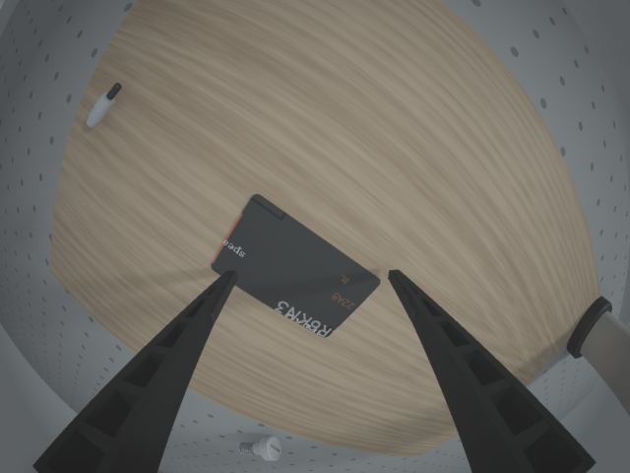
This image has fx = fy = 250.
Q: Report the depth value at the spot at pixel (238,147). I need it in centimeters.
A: Relative to the camera, the spot at pixel (238,147) sits at a depth of 11.3 centimeters.
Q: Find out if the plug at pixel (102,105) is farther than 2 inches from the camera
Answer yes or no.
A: Yes.
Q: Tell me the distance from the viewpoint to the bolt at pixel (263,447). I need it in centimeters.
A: The bolt at pixel (263,447) appears at a camera distance of 18.4 centimeters.
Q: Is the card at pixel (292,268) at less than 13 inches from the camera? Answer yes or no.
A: Yes.
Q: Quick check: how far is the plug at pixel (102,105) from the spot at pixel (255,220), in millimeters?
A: The 3D distance between the plug at pixel (102,105) and the spot at pixel (255,220) comes to 123 millimeters.
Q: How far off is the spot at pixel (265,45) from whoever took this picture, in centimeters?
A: Measured from the camera, the spot at pixel (265,45) is 9.5 centimeters away.
